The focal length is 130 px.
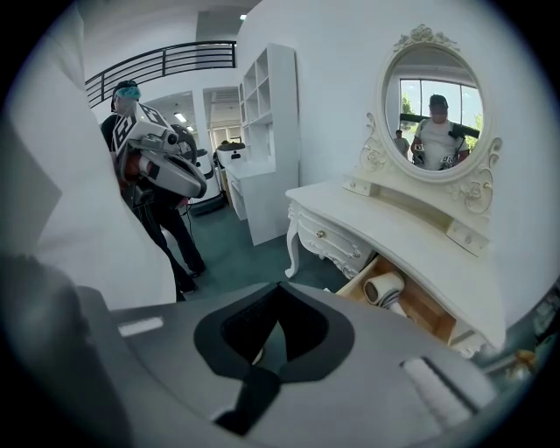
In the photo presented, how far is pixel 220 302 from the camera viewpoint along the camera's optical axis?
0.068 metres

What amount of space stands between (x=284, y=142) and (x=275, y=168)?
0.829 feet

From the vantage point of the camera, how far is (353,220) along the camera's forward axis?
0.433 metres

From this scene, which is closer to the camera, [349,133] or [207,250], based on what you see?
[349,133]

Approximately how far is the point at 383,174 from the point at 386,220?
318mm

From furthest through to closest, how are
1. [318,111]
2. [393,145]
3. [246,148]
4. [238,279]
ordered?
[246,148], [238,279], [318,111], [393,145]

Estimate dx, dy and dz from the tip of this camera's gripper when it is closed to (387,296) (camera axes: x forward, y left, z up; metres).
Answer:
(0.155, -0.287, -0.143)

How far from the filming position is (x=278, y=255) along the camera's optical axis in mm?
1318

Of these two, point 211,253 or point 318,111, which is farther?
point 211,253

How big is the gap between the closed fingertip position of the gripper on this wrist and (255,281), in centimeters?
111.5

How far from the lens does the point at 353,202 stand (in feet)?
1.783

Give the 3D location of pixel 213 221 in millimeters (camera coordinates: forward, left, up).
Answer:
(1967, 1046, -11)

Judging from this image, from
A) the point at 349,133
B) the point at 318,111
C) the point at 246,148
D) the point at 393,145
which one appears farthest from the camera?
the point at 246,148

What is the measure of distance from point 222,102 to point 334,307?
4848 mm

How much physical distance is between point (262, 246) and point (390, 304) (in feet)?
4.261

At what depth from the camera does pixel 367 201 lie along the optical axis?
54.3cm

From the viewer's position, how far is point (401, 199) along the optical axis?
50.2cm

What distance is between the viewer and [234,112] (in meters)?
3.482

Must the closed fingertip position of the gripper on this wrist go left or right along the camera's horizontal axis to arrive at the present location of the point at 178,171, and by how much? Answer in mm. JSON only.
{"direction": "left", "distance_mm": 132}

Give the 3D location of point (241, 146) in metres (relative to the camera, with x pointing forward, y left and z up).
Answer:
(2.142, 0.682, 1.339)

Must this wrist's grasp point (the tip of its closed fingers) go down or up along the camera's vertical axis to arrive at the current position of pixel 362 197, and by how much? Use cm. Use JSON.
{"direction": "up", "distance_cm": 17.1}

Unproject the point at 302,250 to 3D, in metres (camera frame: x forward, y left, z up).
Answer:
(1.356, -0.234, -0.311)

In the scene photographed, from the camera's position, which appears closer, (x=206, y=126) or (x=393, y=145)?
(x=393, y=145)

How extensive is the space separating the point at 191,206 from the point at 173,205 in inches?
93.43

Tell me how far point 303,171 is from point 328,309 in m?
1.294

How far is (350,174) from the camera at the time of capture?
0.628 meters

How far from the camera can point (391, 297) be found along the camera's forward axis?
0.835 feet
